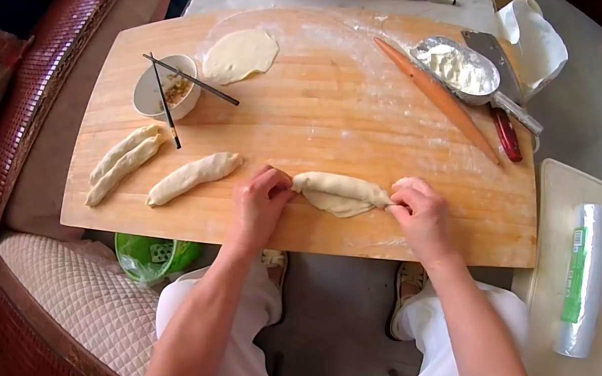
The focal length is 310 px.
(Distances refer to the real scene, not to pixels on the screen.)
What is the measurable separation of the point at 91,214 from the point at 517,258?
0.796 m

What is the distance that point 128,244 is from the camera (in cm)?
75.2

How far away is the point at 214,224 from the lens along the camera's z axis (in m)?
0.490

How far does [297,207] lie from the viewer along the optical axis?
468 mm

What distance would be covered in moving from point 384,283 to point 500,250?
1.573 ft

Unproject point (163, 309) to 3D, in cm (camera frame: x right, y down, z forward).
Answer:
(-20.8, 17.2, 40.0)

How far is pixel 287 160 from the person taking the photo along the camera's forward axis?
49.2cm

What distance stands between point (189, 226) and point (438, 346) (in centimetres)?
47.3

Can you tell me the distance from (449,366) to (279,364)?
57.4 centimetres

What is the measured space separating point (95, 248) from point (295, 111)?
81.1 centimetres

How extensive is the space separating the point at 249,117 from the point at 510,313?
51.3 centimetres

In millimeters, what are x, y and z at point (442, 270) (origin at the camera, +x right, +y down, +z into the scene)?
(181, 102, 356)

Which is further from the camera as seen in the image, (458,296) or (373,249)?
(373,249)

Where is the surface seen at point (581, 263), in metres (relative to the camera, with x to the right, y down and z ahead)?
(0.520, 0.119, 0.384)

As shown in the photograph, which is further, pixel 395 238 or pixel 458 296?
pixel 395 238

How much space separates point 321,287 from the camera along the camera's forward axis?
0.906m

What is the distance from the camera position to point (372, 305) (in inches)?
33.48

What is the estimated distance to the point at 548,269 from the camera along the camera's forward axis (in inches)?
17.21

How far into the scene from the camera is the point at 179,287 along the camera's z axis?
0.419 m

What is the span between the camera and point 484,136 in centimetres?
47.2
